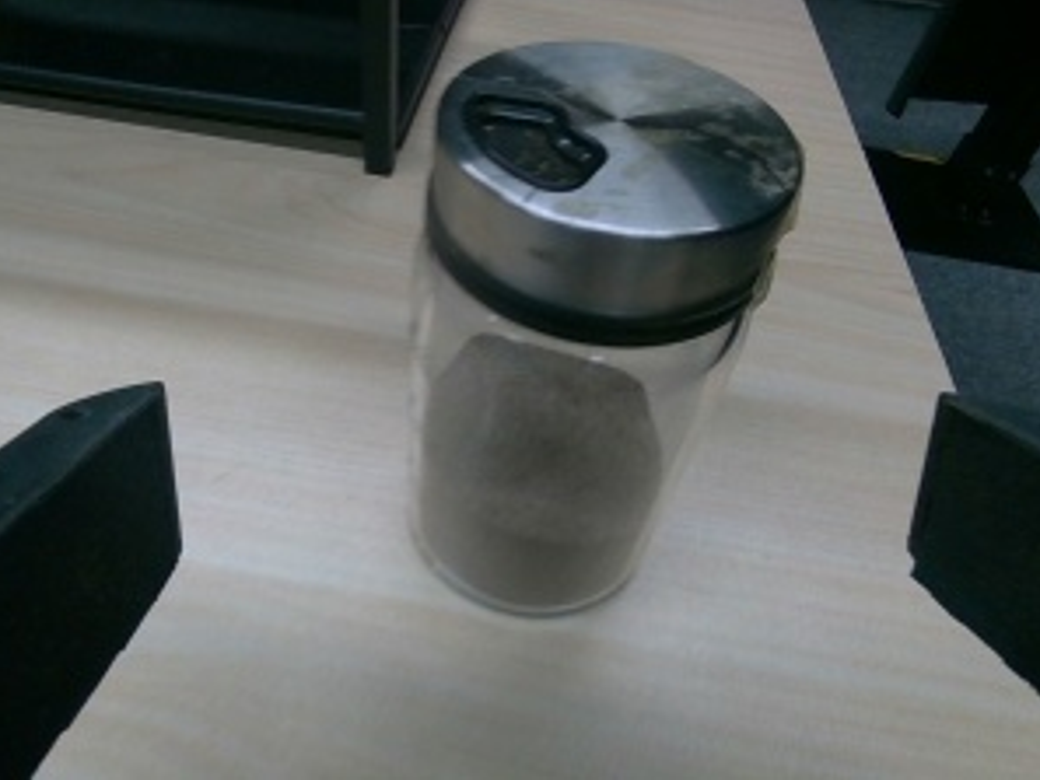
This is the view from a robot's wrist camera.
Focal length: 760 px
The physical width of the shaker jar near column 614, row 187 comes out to 2.7in.
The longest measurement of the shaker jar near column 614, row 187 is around 5.9in.
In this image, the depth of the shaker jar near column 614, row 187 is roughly 5.6in.
